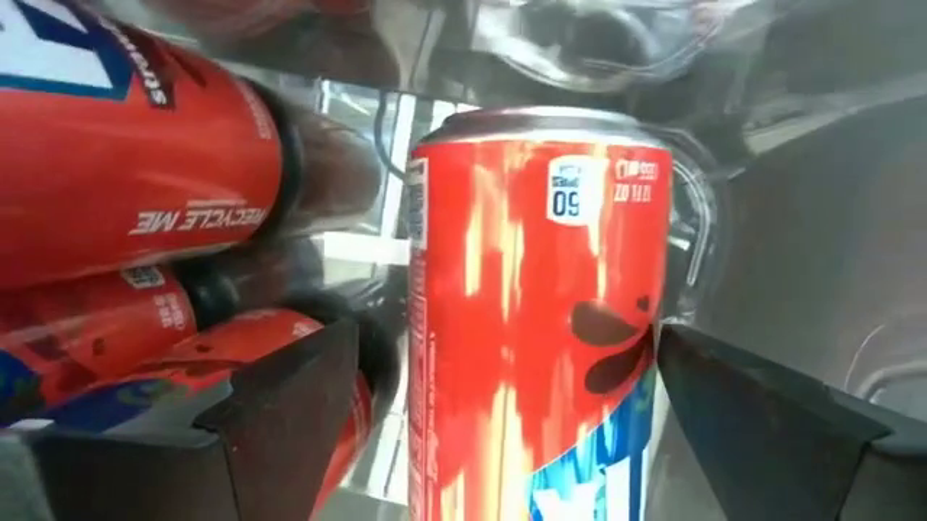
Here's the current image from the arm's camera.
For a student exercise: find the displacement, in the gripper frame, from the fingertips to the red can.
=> Right 0.002 meters, up 0.022 meters and back 0.019 meters.
